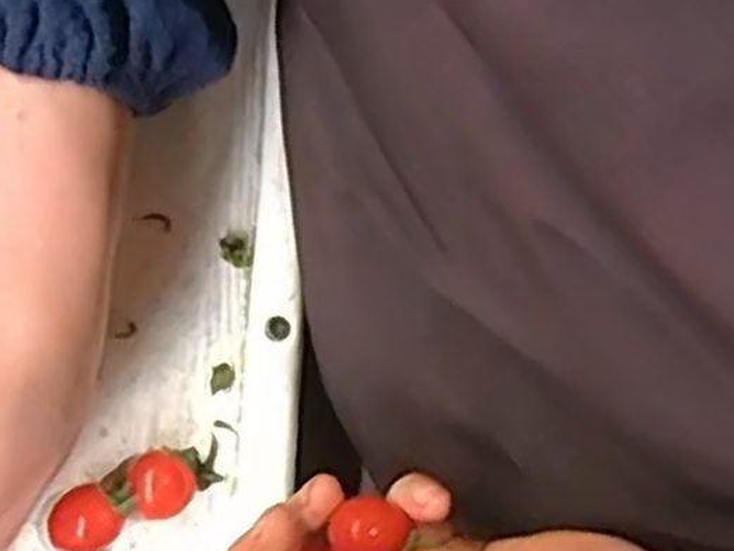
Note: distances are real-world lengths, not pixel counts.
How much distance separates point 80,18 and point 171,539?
0.19m

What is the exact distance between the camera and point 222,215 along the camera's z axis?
42.1 cm

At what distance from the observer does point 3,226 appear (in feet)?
1.08

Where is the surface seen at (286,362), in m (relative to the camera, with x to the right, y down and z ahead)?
(-0.030, 0.032, 0.394)

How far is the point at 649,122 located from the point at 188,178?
9.37 inches

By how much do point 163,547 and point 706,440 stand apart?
0.19 m

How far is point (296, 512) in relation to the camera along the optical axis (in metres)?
0.33

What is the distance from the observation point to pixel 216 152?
1.389 ft

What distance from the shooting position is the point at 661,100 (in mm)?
216

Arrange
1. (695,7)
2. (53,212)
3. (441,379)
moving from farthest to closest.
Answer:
(441,379) → (53,212) → (695,7)

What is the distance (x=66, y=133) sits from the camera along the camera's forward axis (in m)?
0.33

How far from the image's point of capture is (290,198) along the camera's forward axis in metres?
0.41

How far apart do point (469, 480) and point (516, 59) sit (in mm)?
176

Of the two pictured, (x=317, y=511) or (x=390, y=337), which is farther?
(x=390, y=337)

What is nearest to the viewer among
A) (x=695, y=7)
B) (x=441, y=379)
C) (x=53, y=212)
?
(x=695, y=7)

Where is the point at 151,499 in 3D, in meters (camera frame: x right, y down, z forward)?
(-0.076, 0.079, 0.373)

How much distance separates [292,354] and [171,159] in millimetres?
94

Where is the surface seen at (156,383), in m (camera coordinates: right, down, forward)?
(-0.081, 0.041, 0.402)

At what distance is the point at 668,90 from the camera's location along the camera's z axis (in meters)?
0.21

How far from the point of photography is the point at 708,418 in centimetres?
30.0

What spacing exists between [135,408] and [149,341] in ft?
0.09
